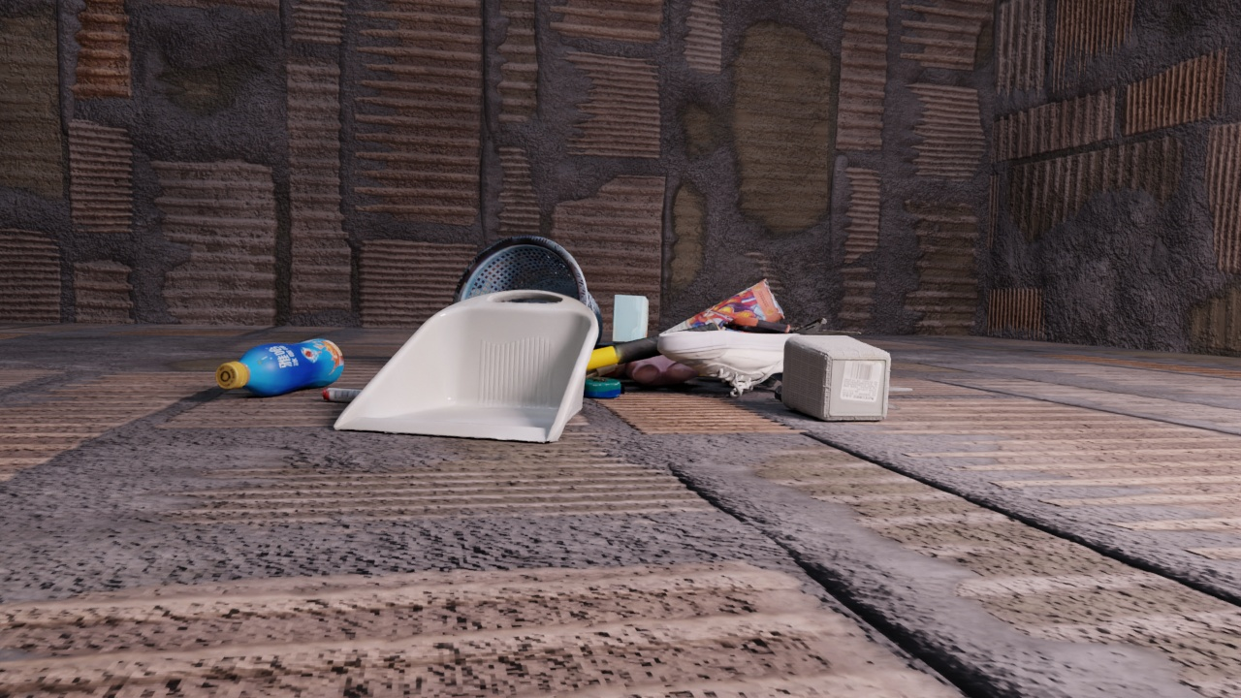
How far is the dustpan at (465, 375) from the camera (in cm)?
93.5
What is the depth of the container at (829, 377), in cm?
102.4
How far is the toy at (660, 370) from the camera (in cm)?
131.8
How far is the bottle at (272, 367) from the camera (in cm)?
110.5
